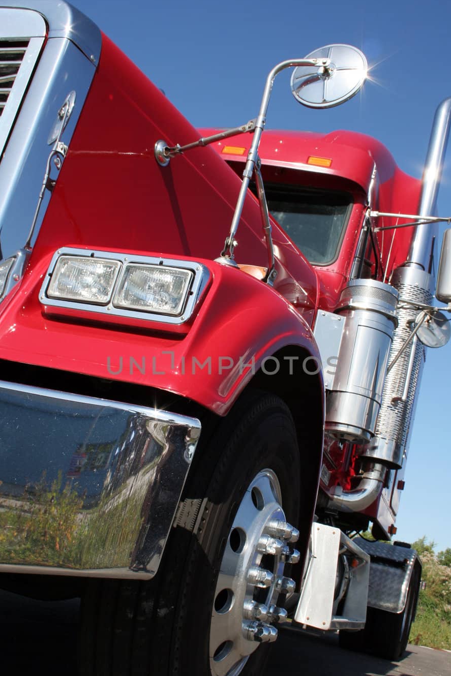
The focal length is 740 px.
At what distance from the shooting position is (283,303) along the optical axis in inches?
90.6

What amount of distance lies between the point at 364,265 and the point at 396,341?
487 mm

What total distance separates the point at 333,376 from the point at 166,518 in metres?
2.03

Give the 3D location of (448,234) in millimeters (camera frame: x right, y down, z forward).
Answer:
(1146, -533, 3815)

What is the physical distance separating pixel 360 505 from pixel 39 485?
9.80 ft

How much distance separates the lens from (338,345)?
3656 mm

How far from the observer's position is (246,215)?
125 inches

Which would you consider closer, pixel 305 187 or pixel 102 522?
pixel 102 522

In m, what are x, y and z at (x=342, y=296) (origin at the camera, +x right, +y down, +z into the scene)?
(0.60, -0.21, 3.77)

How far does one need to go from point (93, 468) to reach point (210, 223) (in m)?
1.48

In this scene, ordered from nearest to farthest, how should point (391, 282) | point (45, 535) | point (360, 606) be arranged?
point (45, 535) → point (360, 606) → point (391, 282)

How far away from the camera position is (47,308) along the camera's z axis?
1896 mm

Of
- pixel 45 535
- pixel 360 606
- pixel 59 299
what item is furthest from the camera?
pixel 360 606

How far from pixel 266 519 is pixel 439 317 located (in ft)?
7.49

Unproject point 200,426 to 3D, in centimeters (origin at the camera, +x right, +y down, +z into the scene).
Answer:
(-6, 20, 169)

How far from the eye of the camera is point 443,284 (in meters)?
3.78

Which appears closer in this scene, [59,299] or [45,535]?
[45,535]

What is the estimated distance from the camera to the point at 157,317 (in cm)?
180

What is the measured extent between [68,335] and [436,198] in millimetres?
3224

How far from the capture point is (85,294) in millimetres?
1881

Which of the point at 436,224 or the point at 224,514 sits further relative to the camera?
the point at 436,224

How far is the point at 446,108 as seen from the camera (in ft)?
15.0

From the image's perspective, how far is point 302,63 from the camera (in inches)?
109
